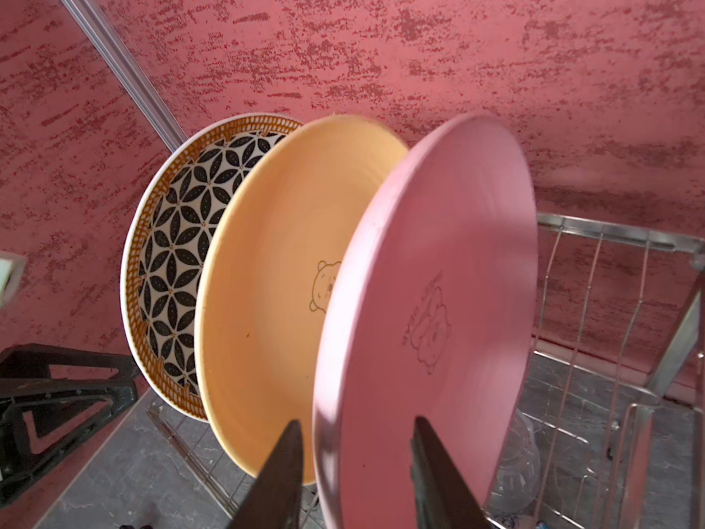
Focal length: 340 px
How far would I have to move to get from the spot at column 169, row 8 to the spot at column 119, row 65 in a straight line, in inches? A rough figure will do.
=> 8 in or so.
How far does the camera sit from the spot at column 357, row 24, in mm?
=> It's 315 mm away.
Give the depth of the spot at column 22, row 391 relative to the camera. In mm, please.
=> 203 mm.
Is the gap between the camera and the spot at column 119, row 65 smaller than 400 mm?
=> No.
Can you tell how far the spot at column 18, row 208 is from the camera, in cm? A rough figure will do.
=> Its depth is about 53 cm.
